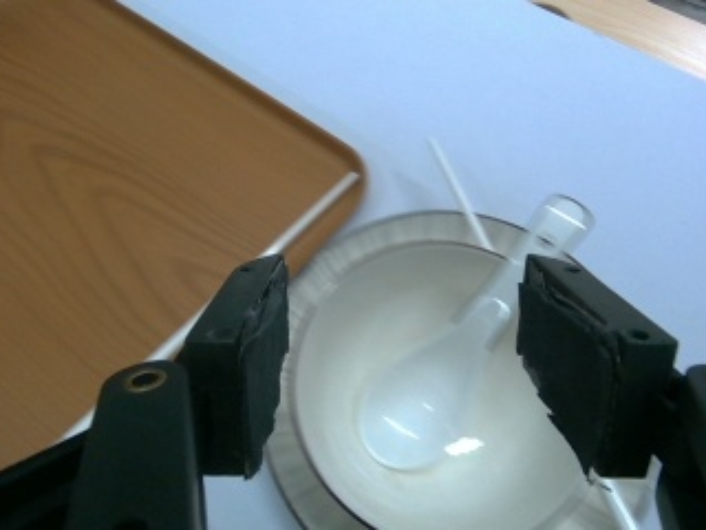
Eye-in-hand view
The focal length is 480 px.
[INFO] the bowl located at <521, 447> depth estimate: 0.21 metres
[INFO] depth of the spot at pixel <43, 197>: 0.30 metres
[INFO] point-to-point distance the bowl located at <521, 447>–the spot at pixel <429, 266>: 0.09 metres
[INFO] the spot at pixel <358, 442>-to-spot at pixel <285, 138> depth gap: 0.11 metres
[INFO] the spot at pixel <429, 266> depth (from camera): 0.21 metres
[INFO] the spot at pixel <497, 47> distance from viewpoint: 0.37 metres
